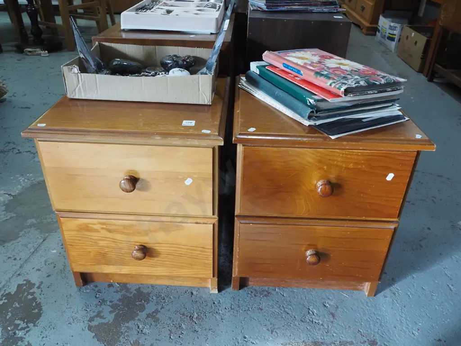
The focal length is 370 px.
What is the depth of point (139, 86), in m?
1.02
